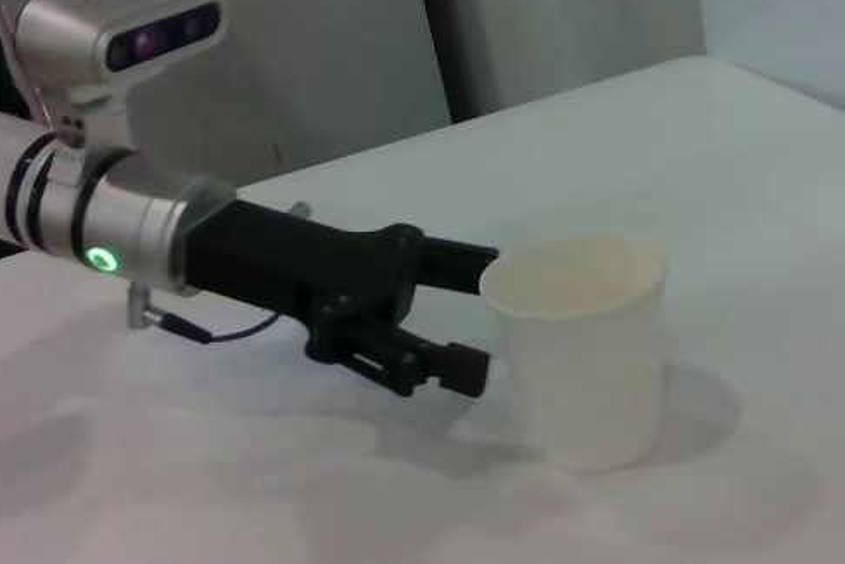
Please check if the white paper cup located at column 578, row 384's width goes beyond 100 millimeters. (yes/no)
No
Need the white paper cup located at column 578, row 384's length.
10 centimeters
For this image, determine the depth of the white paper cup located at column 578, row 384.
41 centimeters
